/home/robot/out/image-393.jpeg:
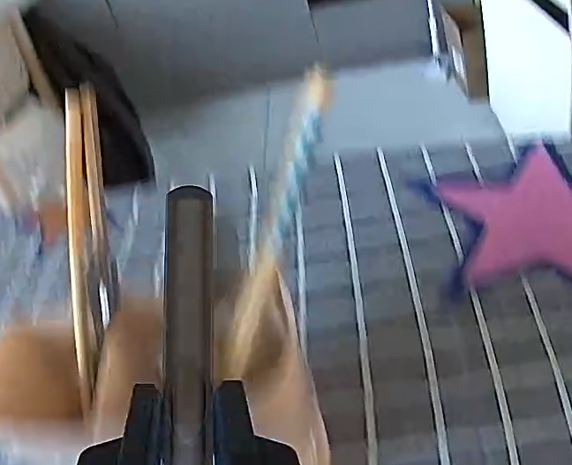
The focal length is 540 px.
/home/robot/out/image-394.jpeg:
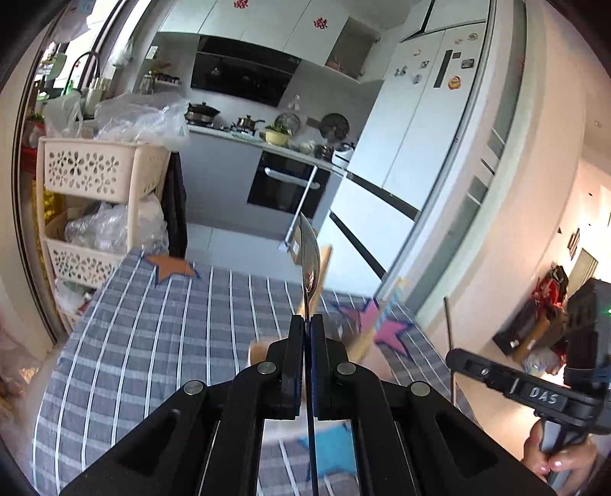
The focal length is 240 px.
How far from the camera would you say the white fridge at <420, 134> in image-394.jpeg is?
0.829 m

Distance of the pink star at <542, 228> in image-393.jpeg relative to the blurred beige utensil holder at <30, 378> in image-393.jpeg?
0.389 m

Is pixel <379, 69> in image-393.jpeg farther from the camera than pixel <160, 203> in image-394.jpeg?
yes

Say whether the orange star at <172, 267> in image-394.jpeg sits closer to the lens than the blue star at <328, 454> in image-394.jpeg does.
no

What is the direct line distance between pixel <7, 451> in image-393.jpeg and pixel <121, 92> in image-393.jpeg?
0.697 m

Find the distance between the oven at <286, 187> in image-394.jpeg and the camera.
1.845 m

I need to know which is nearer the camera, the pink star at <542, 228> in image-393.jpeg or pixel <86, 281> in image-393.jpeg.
pixel <86, 281> in image-393.jpeg

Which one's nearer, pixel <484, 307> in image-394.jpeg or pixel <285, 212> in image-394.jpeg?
pixel <484, 307> in image-394.jpeg

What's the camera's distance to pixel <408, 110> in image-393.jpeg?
1.680 m

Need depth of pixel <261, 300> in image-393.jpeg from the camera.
0.244 m

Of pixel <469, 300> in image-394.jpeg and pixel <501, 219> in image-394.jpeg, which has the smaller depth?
pixel <501, 219> in image-394.jpeg

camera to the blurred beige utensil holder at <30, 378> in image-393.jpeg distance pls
0.261 m

